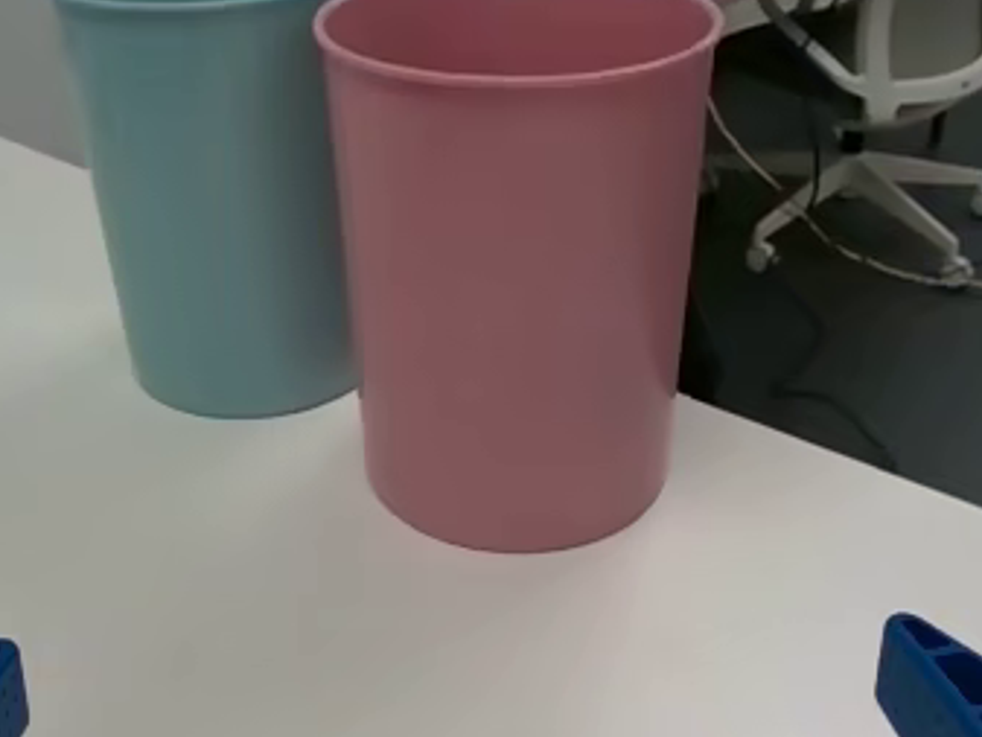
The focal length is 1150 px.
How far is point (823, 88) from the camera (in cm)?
234.2
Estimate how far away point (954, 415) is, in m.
2.042
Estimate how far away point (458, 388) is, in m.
0.470
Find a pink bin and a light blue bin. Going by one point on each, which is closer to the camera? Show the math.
Pink bin: at (517, 257), depth ~ 43.1 cm
Light blue bin: at (208, 170), depth ~ 53.1 cm
Compare the depths: 43.1 < 53.1
Closer to the camera: pink bin
